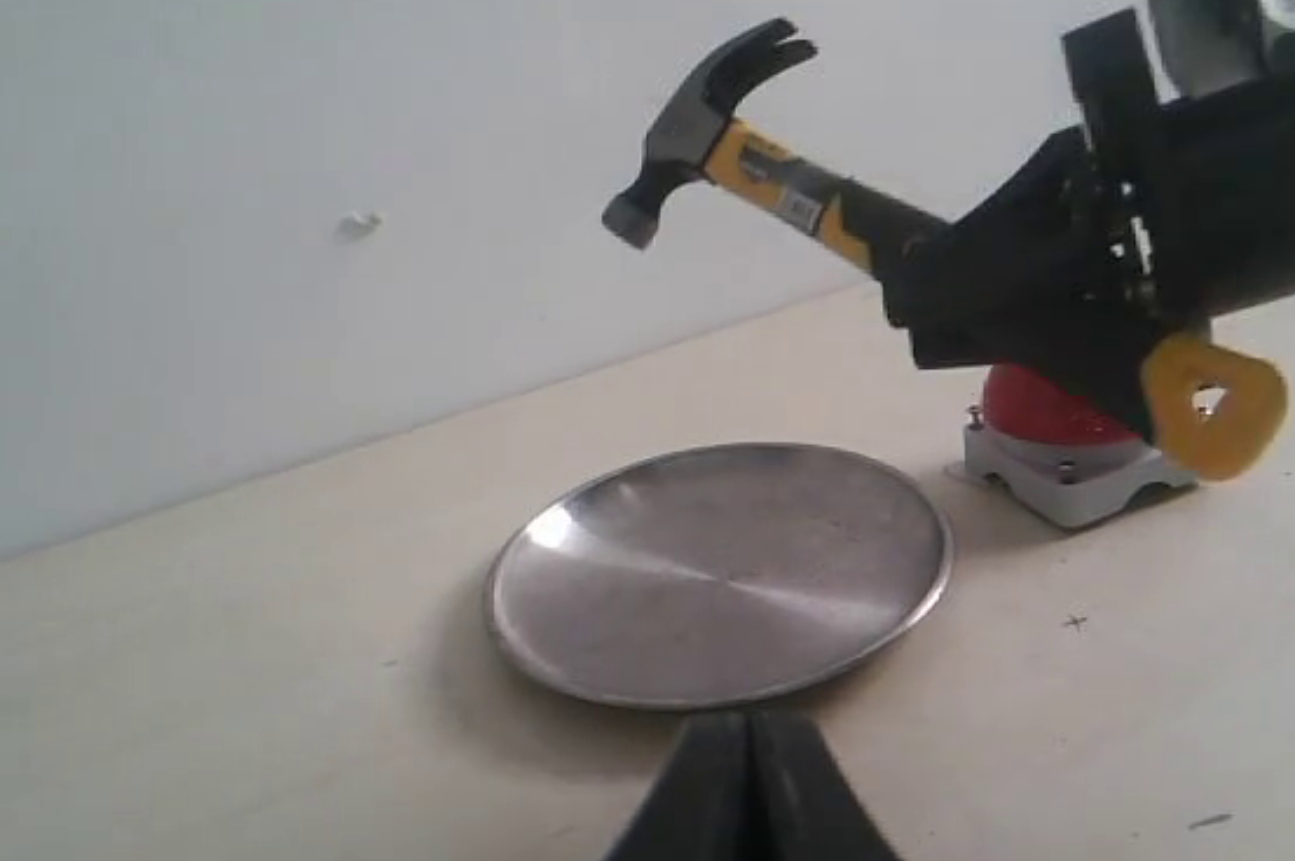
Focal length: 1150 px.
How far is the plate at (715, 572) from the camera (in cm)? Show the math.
Physical size ≈ 19.9 cm
Edges: (490, 622), (947, 530)
Size in pixels = √((947 - 490)² + (622 - 530)²) = 466 px
Distance = focal length · physical size / size in pixels = 1150 · 19.9 / 466 = 49.1 cm
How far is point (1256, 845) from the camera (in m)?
0.352
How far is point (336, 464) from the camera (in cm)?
68.3
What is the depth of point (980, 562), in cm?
50.2
